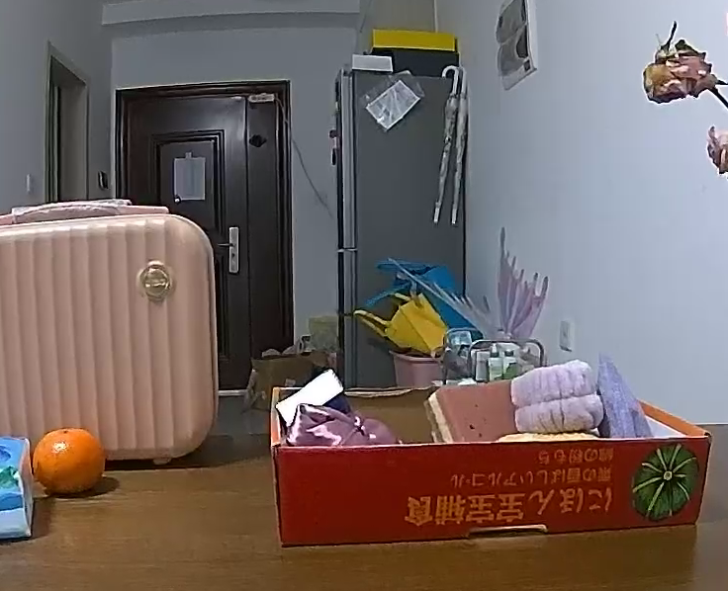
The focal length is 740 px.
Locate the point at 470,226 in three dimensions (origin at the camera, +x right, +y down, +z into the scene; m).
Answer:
(0.464, -0.309, 3.234)

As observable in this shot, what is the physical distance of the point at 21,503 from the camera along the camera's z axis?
47.5 cm

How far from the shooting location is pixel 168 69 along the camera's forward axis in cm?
479.0

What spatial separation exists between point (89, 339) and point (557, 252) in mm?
1789

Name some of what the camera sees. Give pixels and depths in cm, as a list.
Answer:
- desk (329, 585): 42.1 cm
- red cardboard box (488, 491): 49.0 cm

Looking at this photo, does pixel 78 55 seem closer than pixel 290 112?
Yes

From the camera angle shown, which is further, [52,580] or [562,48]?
[562,48]

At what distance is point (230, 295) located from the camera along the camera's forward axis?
4987 mm

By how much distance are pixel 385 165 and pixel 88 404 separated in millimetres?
2741

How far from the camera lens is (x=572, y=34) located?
2022 millimetres

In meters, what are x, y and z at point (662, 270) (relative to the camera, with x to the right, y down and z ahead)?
(0.667, -0.078, 1.577)

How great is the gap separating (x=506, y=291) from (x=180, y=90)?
10.057 ft

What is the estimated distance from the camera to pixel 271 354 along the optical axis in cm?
474.5

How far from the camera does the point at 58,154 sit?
3.953 metres

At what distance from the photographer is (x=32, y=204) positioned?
322.9cm

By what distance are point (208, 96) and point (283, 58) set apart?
56.5 cm

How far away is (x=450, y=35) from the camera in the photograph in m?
3.433

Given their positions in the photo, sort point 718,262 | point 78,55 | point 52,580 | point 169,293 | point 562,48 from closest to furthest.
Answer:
point 52,580 → point 169,293 → point 718,262 → point 562,48 → point 78,55
